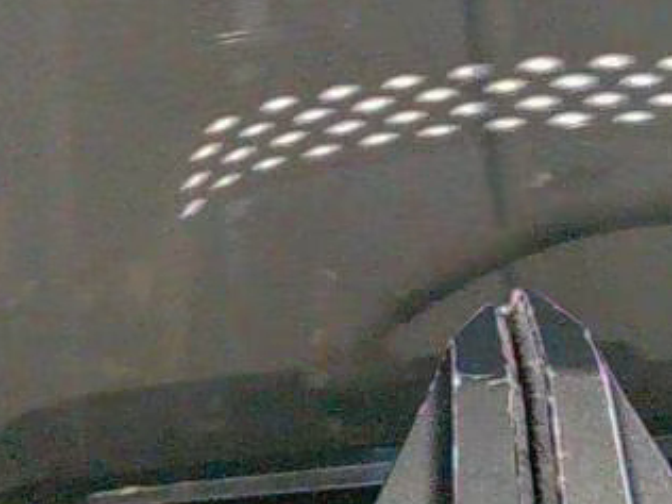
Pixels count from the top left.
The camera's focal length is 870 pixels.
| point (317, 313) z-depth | 30.8 centimetres |
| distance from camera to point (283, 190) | 28.9 centimetres |
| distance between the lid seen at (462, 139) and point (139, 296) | 12.0 centimetres |
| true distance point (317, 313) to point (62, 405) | 9.2 centimetres |
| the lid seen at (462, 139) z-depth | 28.9 centimetres |
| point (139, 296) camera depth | 29.6 centimetres |
